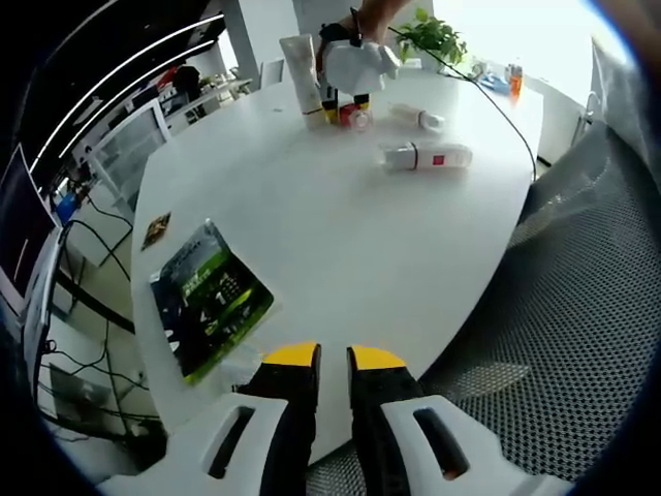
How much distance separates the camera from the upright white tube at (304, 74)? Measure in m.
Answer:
0.277 m
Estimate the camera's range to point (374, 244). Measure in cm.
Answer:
18.9 cm
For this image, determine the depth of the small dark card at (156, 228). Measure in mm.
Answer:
268 mm
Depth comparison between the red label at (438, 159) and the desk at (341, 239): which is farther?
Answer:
The red label
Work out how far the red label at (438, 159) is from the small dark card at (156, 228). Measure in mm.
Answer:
424 mm
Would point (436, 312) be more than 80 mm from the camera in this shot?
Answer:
Yes
